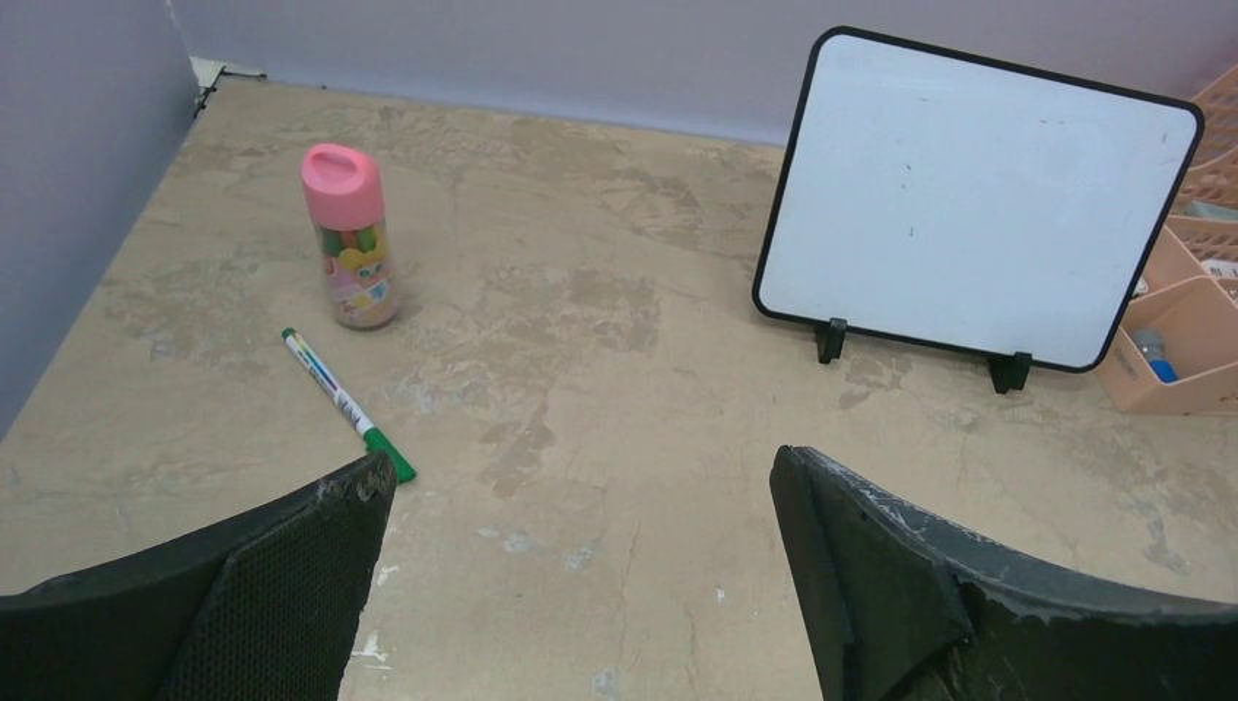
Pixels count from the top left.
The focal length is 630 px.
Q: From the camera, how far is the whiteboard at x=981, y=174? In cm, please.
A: 45.9 centimetres
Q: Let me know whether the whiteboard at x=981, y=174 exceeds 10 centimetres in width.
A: Yes
